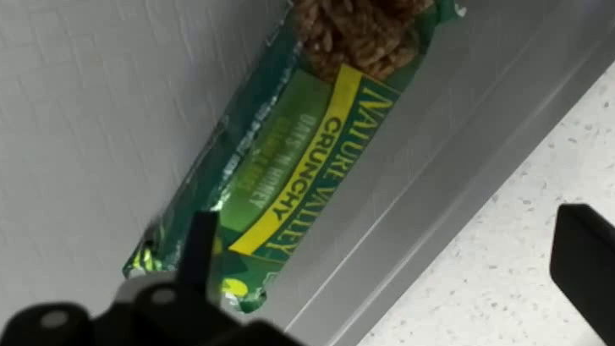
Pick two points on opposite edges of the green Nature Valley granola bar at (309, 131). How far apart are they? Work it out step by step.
Physical size: about 4.1 cm
Edges: (242, 85), (354, 162)
Apparent size = sqrt((354 - 242)^2 + (162 - 85)^2) = 136 px
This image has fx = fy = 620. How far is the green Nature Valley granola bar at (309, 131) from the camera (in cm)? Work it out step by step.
Depth = focal length * physical size / apparent size = 620 * 4.1 / 136 = 18.7 cm
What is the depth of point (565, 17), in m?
0.20
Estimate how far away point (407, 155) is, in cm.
22.1
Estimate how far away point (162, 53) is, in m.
0.18
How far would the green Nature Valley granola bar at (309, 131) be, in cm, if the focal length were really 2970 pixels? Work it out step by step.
Depth = focal length * physical size / apparent size = 2970 * 4.1 / 136 = 89.5 cm
